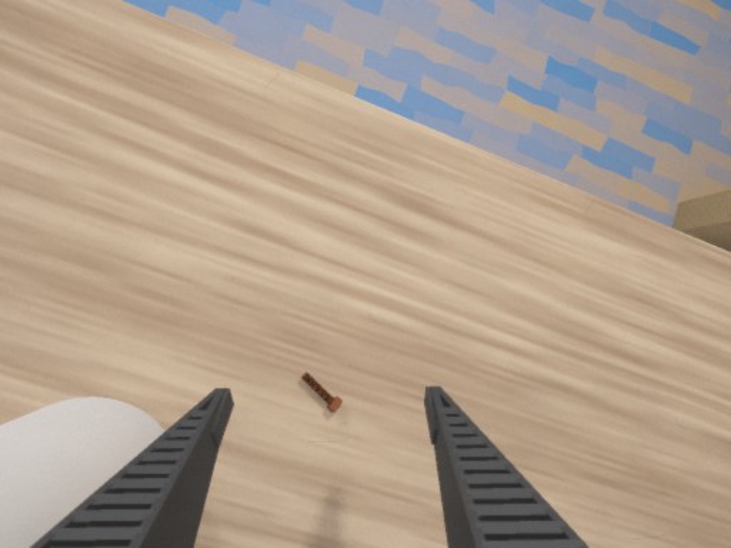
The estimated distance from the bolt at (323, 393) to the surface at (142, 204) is 0.116 metres.
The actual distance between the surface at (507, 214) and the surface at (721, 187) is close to 1.258 metres.
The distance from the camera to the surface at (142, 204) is 0.167 metres.
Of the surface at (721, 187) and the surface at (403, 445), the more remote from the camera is the surface at (721, 187).
